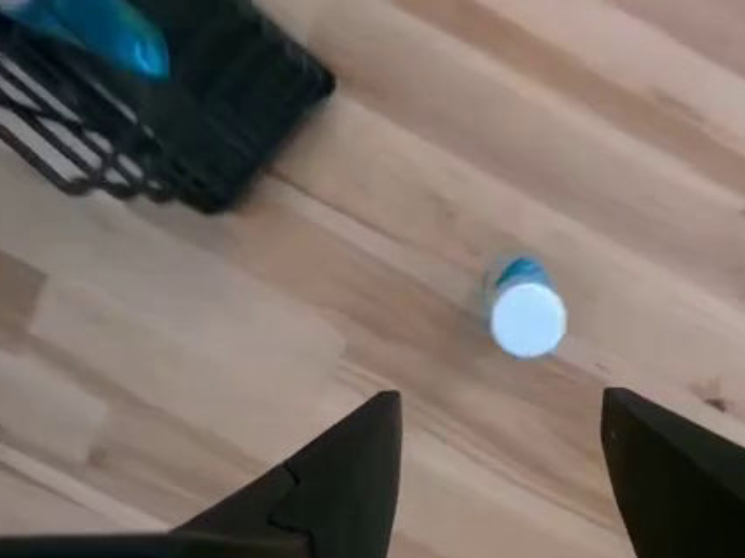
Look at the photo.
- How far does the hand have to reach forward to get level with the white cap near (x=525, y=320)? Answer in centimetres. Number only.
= 6.1
